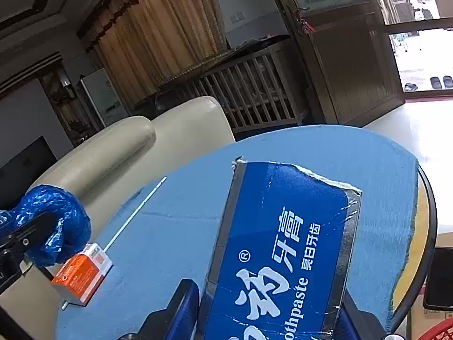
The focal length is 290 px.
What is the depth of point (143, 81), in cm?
364.6
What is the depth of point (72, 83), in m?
3.654
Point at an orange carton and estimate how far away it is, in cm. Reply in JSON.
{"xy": [82, 275], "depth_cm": 51.4}
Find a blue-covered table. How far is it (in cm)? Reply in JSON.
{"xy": [347, 160], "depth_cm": 57.5}
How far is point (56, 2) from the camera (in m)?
2.477
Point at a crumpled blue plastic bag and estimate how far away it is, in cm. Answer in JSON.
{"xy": [56, 216], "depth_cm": 19.0}
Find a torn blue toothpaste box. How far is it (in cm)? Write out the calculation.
Location: (282, 272)
Endpoints: (211, 256), (344, 288)
Size in pixels = √((344 − 211)² + (288 − 256)²) = 137 px
Actual size ≈ 5.1 cm
Distance = focal length × actual size ÷ size in pixels = 290 × 5.1 ÷ 137 = 10.8 cm
